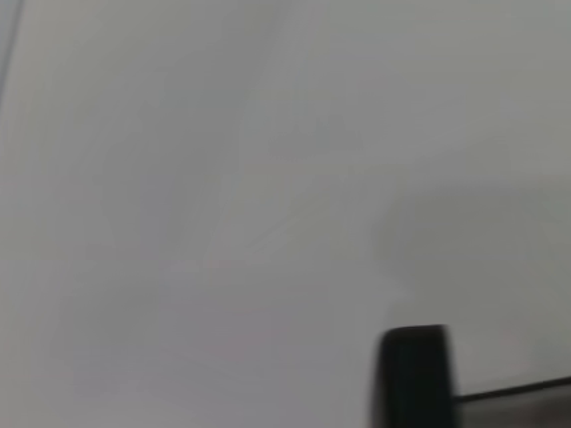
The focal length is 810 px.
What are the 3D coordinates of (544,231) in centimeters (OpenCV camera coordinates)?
(8.3, 0.6, 26.9)

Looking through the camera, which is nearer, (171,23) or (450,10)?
(450,10)

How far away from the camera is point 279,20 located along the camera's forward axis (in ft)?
1.241

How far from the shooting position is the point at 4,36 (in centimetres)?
47.4

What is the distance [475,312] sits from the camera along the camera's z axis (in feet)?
0.876

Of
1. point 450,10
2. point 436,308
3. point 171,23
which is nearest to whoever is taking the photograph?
point 436,308

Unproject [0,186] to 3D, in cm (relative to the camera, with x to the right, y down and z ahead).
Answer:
(-15.2, -1.5, 42.7)

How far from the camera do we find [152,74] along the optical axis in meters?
0.407

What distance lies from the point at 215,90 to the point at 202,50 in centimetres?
3.0

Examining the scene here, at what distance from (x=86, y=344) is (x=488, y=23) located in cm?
20.9

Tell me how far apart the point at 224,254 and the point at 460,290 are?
0.101 m

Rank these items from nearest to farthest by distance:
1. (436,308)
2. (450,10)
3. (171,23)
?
(436,308)
(450,10)
(171,23)

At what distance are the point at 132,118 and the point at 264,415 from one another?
0.177 metres

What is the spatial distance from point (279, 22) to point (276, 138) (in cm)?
6.5

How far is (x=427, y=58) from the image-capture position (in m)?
0.325

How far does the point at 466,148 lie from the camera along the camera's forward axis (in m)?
0.297

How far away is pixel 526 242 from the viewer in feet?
0.887

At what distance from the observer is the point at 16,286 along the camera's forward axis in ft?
1.264

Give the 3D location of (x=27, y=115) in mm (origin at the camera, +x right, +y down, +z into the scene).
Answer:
(-143, -55, 445)

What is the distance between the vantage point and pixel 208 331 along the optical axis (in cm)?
31.7

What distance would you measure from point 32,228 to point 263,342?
0.519 feet

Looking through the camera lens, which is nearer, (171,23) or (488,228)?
(488,228)
